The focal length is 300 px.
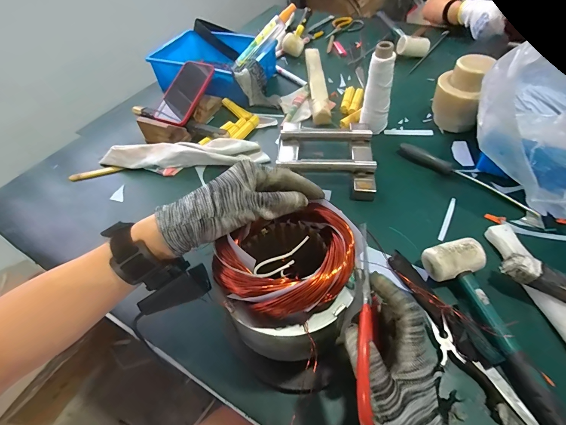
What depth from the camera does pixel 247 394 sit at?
1.198 feet

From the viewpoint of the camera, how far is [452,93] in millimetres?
577

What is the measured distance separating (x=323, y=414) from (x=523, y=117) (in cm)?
53.6

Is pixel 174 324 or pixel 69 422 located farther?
pixel 69 422

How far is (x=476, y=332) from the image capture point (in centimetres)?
36.9

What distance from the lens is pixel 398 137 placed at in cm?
63.6

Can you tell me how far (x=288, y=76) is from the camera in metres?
0.815

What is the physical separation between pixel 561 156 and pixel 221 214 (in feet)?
1.642

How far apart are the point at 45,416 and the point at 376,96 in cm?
131.0

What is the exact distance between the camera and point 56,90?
3.870 ft

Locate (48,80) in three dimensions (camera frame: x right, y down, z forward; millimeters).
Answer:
(-882, -495, 1139)

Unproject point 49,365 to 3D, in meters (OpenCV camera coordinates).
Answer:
(-0.561, 0.368, 0.728)

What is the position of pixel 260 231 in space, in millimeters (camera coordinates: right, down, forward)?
(-25, 21, 337)

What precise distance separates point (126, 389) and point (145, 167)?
2.828ft

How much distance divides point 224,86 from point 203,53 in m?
0.266

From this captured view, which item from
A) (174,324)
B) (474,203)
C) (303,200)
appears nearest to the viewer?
(303,200)

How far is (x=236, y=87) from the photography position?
27.76 inches

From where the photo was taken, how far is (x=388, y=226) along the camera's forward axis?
511 millimetres

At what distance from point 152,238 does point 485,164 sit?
56.4 centimetres

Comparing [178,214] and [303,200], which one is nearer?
[178,214]

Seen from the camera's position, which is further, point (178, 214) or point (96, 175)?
point (96, 175)

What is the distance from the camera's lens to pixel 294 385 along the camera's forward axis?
0.354m

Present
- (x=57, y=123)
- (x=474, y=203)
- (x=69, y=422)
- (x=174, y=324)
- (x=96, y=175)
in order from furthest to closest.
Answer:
1. (x=57, y=123)
2. (x=69, y=422)
3. (x=96, y=175)
4. (x=474, y=203)
5. (x=174, y=324)
